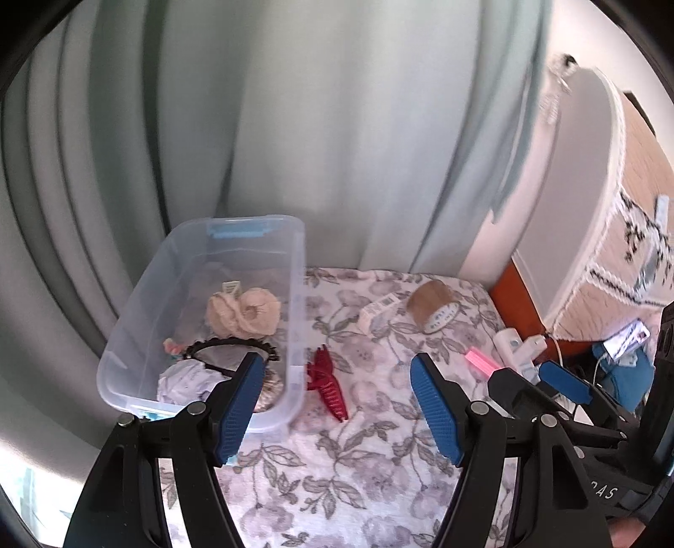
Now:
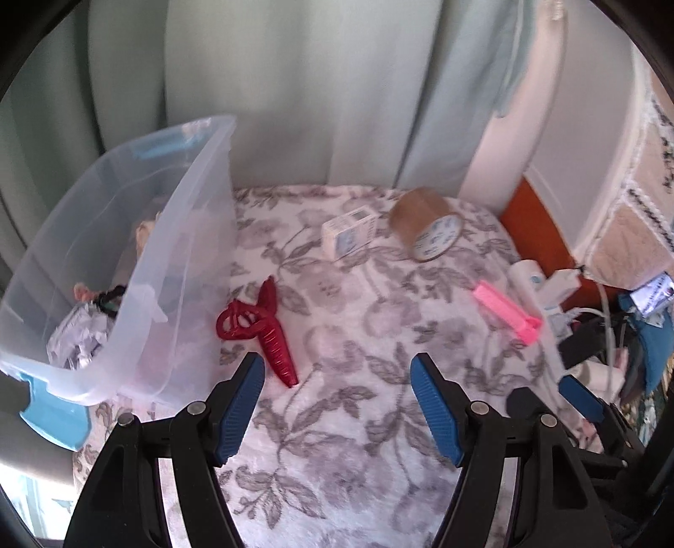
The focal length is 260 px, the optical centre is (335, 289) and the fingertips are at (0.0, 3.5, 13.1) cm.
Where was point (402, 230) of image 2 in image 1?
[416, 312]
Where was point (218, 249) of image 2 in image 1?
[279, 319]
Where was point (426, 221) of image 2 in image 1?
[435, 308]
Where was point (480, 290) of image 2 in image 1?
[470, 354]
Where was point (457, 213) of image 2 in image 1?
[457, 296]
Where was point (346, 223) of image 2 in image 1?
[378, 308]
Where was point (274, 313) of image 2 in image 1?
[331, 372]
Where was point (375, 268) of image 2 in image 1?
[396, 340]
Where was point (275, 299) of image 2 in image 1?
[330, 362]
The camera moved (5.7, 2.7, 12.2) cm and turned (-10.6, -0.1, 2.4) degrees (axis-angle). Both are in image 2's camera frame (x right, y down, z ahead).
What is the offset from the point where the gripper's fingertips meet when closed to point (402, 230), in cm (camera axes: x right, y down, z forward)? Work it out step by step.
Same point in image 1: (416, 312)
Lens distortion: too large to triangulate
Depth ≈ 29.9 cm
Right of the camera ≈ 8.0 cm
Down from the camera ≈ -7.0 cm
From the fingertips = (right, down, depth) − fingertips = (8.0, -7.0, 29.9) − (0.0, 3.5, 13.1) = (8.0, -10.5, 16.8) cm
Between the fingers? no
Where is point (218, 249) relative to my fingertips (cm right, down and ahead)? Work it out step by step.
Same point in image 1: (279, 319)
Lens distortion: too large to triangulate
Depth ≈ 24.6 cm
Right of the camera ≈ -12.1 cm
Down from the camera ≈ -4.1 cm
From the fingertips = (right, down, depth) − fingertips = (-12.1, -4.1, 24.6) − (0.0, 3.5, 13.1) = (-12.1, -7.6, 11.5) cm
Between the fingers? no
